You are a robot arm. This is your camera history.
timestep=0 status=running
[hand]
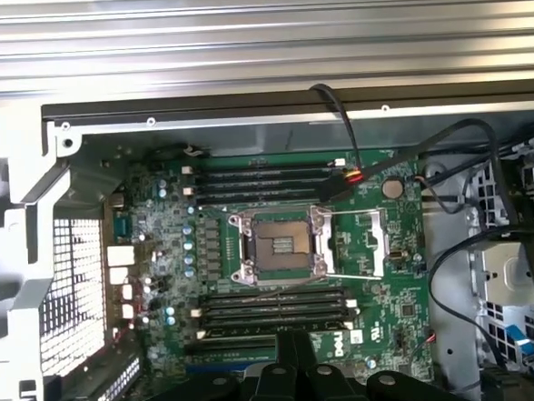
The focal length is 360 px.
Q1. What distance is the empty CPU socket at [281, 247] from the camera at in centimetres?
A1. 35.5 cm

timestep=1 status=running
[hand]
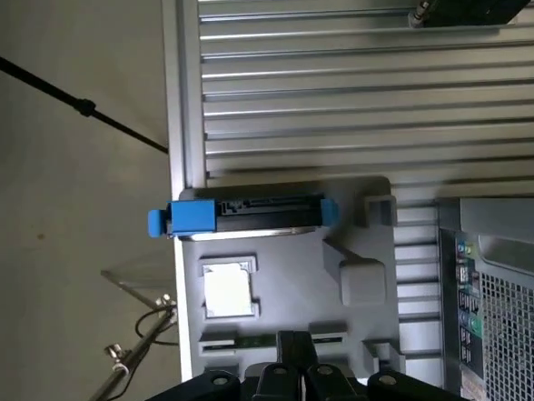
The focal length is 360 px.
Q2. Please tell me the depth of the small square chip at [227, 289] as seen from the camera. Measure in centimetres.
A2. 35.4 cm

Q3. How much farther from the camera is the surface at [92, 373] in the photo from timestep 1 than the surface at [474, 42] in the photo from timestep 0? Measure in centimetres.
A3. 82.3 cm

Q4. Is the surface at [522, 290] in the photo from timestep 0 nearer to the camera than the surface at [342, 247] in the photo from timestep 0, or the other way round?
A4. The surface at [522, 290] in the photo from timestep 0

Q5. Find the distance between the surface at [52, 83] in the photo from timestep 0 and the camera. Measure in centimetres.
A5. 38.4 cm

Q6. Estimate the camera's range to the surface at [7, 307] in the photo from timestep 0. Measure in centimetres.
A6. 35.8 cm

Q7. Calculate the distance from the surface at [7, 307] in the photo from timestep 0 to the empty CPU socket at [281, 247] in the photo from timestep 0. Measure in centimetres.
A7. 28.5 cm

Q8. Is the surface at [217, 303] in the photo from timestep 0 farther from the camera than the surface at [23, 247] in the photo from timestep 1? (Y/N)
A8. N

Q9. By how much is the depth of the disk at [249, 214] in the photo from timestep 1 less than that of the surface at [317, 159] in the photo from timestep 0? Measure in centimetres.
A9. 14.0 cm

